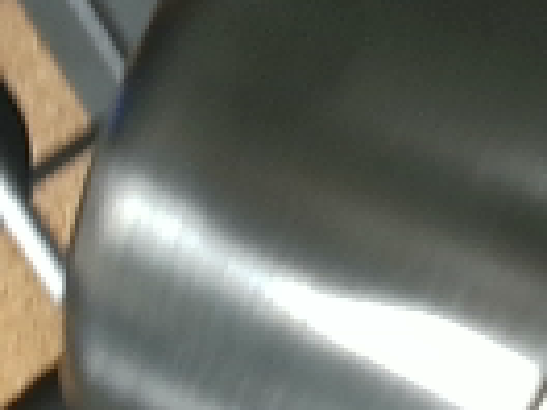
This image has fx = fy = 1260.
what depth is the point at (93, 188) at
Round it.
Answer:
12 centimetres
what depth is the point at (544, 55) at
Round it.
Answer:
10 centimetres
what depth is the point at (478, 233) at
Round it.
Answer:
10 centimetres
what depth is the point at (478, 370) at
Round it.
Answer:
10 centimetres
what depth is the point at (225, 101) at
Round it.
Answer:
11 centimetres
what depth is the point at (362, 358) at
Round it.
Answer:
11 centimetres
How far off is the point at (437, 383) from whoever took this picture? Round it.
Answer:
11 centimetres
